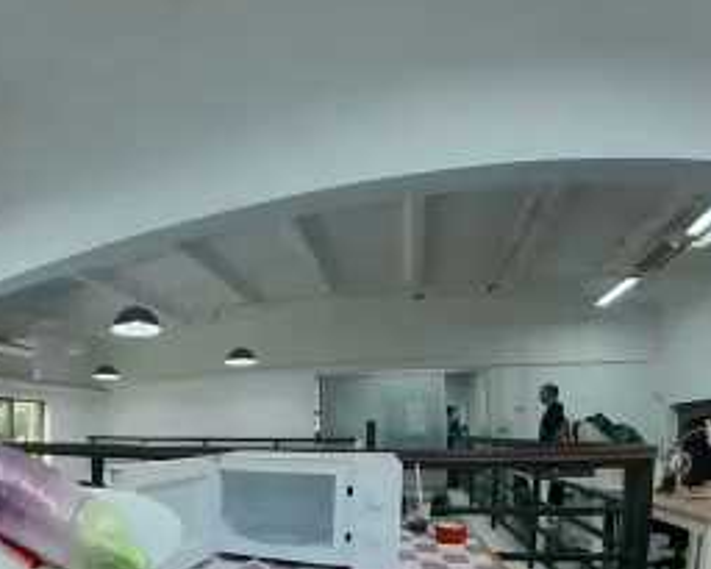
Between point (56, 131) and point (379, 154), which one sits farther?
point (56, 131)

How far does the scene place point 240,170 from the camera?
7.150 ft

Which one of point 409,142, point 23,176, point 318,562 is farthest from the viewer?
point 23,176

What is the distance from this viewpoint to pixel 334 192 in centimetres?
210.9

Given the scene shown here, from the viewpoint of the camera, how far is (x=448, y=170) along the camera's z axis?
80.42 inches

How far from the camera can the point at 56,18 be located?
2.12m

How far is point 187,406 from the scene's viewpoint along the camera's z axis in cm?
573.2

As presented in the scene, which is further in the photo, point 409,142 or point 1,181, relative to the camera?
point 1,181

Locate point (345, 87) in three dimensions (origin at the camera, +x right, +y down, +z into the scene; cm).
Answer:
(0.2, -100.5, 225.5)

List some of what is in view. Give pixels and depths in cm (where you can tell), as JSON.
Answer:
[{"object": "white microwave", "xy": [284, 512], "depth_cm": 88.3}, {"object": "eggplant", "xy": [37, 512], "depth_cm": 12.4}, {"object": "plate", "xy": [143, 528]}, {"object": "black railing", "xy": [565, 534]}]

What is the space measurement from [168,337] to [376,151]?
487.5cm

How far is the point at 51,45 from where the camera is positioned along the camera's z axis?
7.464 feet

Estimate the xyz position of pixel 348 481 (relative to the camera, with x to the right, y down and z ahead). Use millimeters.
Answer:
(8, 421, 882)

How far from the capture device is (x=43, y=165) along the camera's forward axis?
2.45 meters

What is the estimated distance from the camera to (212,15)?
2472mm

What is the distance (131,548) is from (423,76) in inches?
95.26

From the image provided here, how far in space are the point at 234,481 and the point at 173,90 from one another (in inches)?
95.39

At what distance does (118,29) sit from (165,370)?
15.368ft
